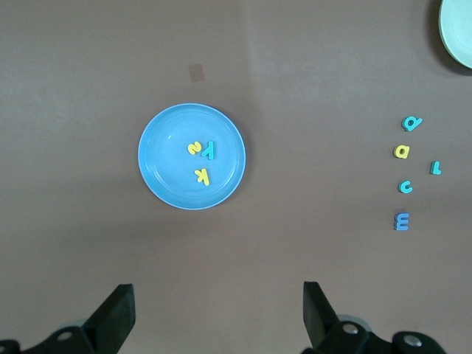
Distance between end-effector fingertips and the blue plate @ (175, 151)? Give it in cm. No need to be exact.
41 cm
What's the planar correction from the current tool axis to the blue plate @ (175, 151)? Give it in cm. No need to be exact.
left 11 cm and up 8 cm
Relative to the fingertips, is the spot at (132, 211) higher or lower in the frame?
higher
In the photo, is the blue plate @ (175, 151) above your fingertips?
yes
